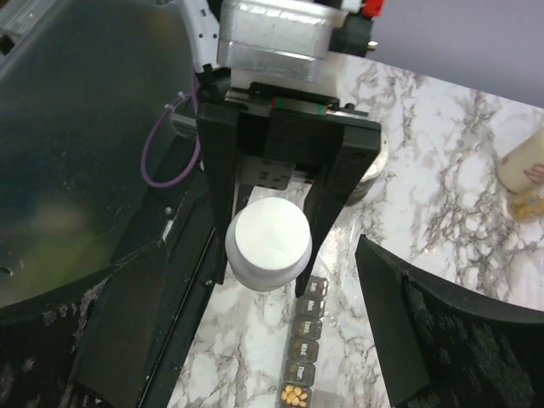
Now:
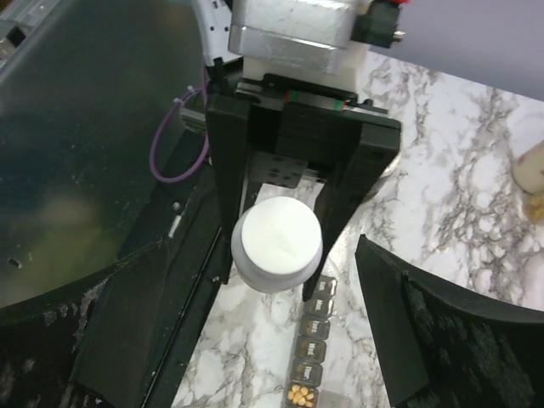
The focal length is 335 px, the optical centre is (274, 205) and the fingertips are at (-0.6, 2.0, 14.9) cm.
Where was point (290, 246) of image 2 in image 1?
[281, 244]
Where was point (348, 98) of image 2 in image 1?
[331, 102]
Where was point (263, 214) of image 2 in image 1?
[254, 214]
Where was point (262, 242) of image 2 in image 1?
[254, 240]
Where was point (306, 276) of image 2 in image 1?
[297, 272]
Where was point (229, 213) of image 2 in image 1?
[222, 215]
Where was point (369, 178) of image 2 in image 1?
[353, 178]
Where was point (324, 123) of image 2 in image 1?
[309, 127]
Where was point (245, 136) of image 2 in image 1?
[235, 141]
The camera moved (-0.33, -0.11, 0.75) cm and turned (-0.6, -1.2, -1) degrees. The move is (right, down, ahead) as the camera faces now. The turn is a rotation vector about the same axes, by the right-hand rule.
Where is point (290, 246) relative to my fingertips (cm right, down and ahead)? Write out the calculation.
Same point in image 1: (281, 244)
Lens distortion: small
With the camera's turn undone = (281, 244) rotated by (0.6, 1.2, 1) degrees = (287, 241)
Shift in y = 241 - 246 = -5 px, too small to triangulate
Depth: about 15.9 cm
Right of the camera = (x - centre x) * depth / focal length = (290 - 274) * 15.9 / 335 = 0.8 cm
Down from the camera = (y - centre y) * depth / focal length = (246 - 205) * 15.9 / 335 = 1.9 cm
From the fingertips = (right, down, depth) - fingertips = (0.8, 1.9, 15.9) - (-0.6, 2.0, 14.9) = (1.4, -0.1, 1.0) cm
Is that point where the fingertips would close? maybe
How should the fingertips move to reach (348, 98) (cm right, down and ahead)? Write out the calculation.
Same point in image 1: (331, 102)
Lens distortion: small
With the camera's turn undone = (331, 102) rotated by (0.6, 1.2, 1) degrees = (340, 99)
Shift in x = 340 - 348 = -8 px, too small to triangulate
Depth: about 16.9 cm
Right of the camera = (x - centre x) * depth / focal length = (348 - 274) * 16.9 / 335 = 3.7 cm
Down from the camera = (y - centre y) * depth / focal length = (98 - 205) * 16.9 / 335 = -5.4 cm
From the fingertips = (right, down, depth) - fingertips = (3.7, -5.4, 16.9) - (-0.6, 2.0, 14.9) = (4.3, -7.4, 2.0) cm
Is that point where the fingertips would close? no
